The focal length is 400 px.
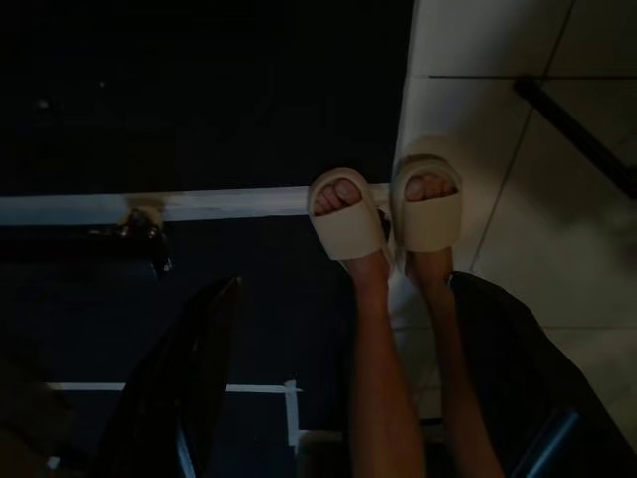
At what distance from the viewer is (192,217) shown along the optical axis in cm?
74.2

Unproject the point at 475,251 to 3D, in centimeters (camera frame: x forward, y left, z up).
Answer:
(85.0, -32.8, -4.5)

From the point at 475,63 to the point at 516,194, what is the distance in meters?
0.284

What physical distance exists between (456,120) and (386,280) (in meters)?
0.305

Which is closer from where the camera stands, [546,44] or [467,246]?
[546,44]

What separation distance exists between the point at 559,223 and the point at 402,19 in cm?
54.2

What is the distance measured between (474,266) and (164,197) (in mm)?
650

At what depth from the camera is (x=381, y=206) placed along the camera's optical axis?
0.743m

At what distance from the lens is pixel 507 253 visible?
0.861 m

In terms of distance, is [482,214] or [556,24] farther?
[482,214]

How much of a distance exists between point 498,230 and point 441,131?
0.277m

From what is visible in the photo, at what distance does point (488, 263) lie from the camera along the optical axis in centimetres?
87.8

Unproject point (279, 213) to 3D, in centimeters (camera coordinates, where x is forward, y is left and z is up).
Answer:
(74.9, 7.7, 3.2)

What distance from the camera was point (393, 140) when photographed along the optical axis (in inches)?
26.24

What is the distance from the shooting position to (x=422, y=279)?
0.755 meters

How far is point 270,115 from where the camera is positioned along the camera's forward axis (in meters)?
0.623

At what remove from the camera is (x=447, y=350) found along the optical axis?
68.0 cm

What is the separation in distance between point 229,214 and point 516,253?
608mm

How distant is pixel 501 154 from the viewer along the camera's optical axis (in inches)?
27.48

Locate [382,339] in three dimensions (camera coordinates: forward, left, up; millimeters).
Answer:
(702, -109, -190)
